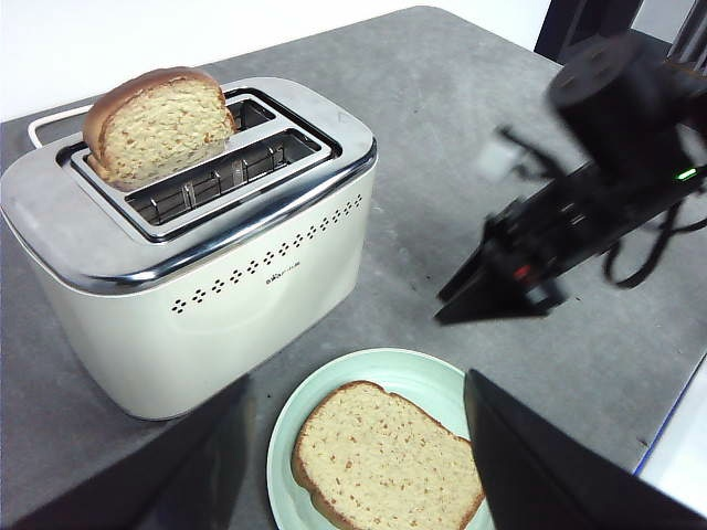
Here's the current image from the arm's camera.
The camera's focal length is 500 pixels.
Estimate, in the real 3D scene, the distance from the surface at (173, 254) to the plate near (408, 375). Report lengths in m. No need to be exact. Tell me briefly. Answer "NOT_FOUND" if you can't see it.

The actual distance between the surface at (173, 254) and the plate near (408, 375) is close to 0.25m.

